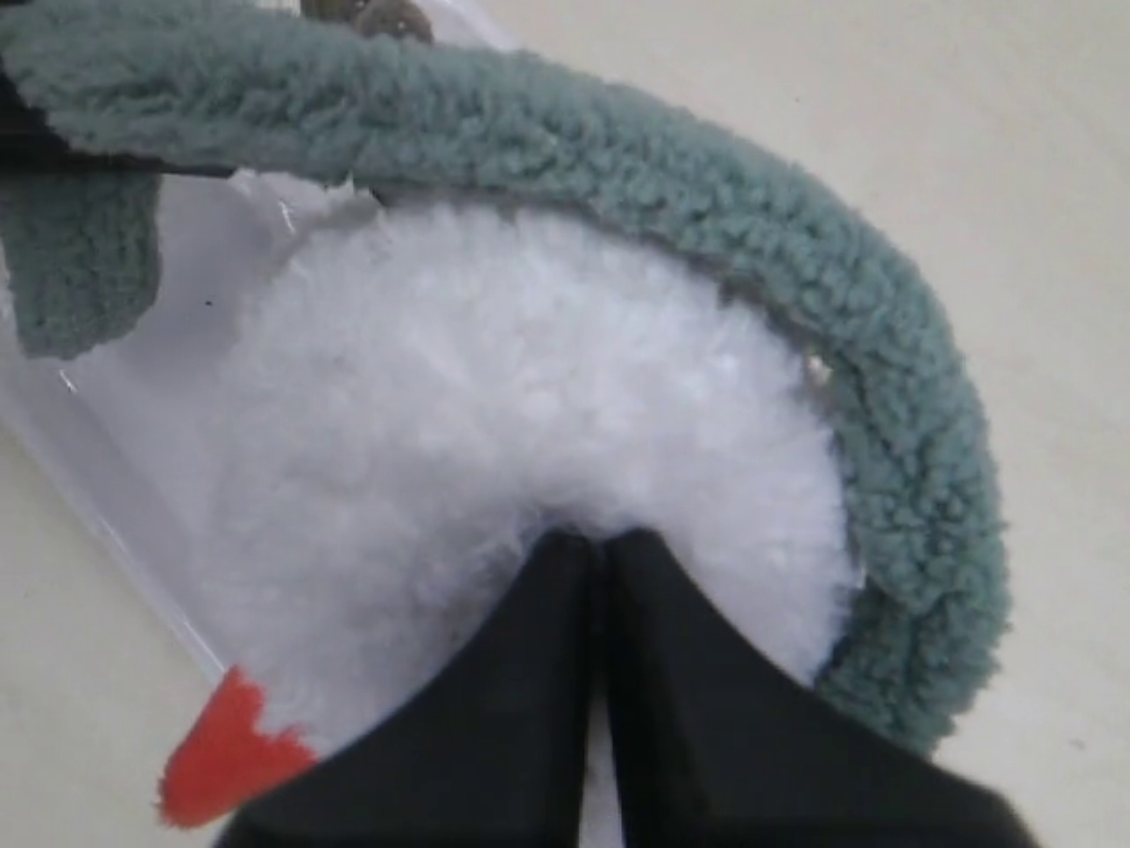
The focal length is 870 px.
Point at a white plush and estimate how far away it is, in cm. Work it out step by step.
Position in the image: (461, 378)
Opposite edges: (216, 496), (816, 406)
Apparent size = sqrt((816 - 216)**2 + (496 - 406)**2) = 607 px
Actual size ~ 8.6 cm
Depth = focal length * actual size / apparent size = 870 * 8.6 / 607 = 12.3 cm
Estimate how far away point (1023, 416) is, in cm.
26.6
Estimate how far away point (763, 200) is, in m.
0.106
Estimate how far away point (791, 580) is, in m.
0.123
